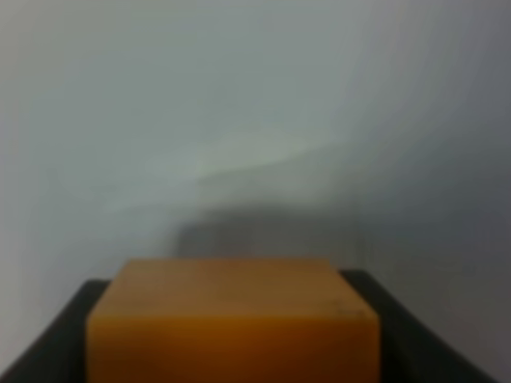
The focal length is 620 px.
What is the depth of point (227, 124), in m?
0.149
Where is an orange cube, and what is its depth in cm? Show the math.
Location: (179, 327)
Edges: (87, 328), (378, 328)
Apparent size = 378 - 87 = 291 px
True size ~ 4.4 cm
Distance = focal length * true size / apparent size = 620 * 4.4 / 291 = 9.4 cm
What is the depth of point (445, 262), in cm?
13.7
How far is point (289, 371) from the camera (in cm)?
9.4
